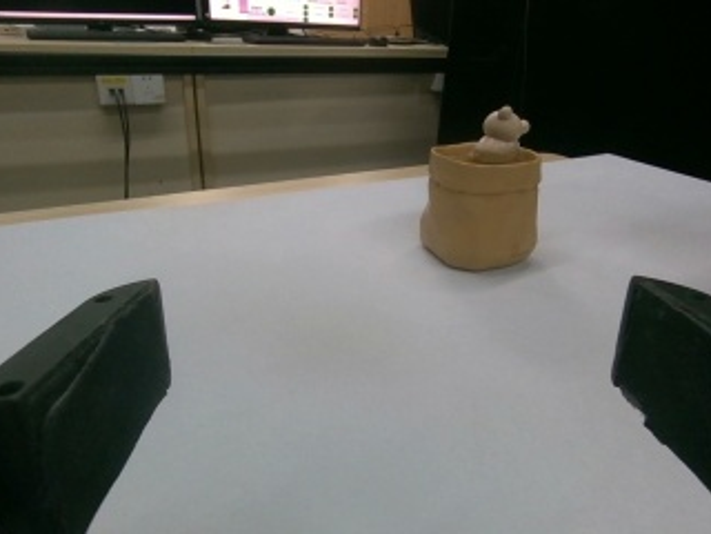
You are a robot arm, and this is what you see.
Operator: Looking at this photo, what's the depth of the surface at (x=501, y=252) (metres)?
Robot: Roughly 0.344 metres
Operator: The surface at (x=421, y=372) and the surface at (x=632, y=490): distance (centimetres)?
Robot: Roughly 10.0 centimetres
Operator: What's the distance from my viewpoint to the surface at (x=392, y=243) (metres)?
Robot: Roughly 0.385 metres
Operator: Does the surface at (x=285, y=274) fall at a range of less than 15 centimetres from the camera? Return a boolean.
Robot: False
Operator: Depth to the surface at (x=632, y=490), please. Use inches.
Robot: Roughly 7.5 inches
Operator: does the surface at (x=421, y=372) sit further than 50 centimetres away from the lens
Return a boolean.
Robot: False
